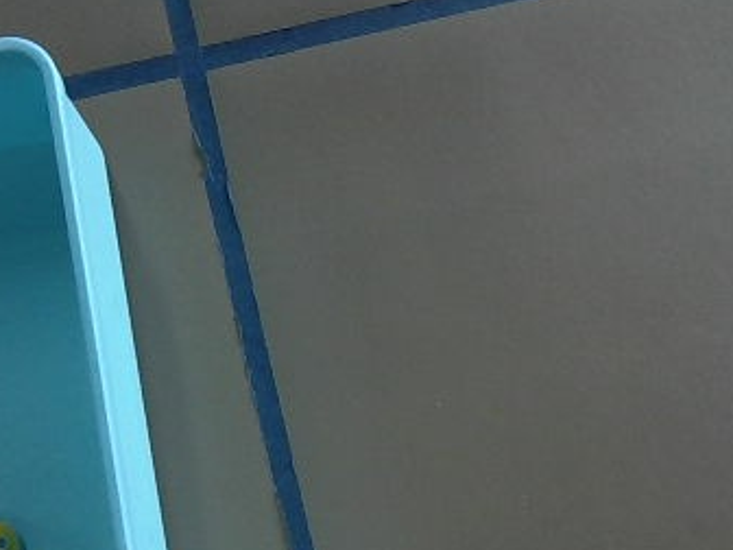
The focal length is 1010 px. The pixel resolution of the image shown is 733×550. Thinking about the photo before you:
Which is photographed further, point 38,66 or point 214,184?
point 214,184

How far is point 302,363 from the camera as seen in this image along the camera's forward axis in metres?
0.415

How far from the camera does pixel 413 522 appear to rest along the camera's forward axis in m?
0.412

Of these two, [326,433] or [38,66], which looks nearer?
[38,66]

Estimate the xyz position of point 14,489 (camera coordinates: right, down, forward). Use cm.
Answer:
(-14.3, 8.7, 40.6)

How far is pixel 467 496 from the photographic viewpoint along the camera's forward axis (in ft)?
1.358

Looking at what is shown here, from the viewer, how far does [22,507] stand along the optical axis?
40.6 centimetres

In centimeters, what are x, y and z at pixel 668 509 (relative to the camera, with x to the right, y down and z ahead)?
(12.5, 9.7, 41.6)

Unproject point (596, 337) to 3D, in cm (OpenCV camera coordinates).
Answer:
(9.6, 2.6, 42.0)

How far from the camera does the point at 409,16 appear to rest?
0.425 m

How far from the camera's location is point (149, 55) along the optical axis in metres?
0.421

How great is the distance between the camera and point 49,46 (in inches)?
16.52

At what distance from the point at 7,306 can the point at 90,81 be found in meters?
0.098

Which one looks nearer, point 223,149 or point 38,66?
point 38,66

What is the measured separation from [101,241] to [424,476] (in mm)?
160

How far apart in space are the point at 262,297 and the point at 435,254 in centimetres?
7.4

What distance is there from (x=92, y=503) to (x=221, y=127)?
0.162m

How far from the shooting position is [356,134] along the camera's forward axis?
1.383ft

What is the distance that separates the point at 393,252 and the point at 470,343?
0.050 meters

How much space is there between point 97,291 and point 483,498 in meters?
0.177

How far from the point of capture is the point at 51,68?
0.313 metres
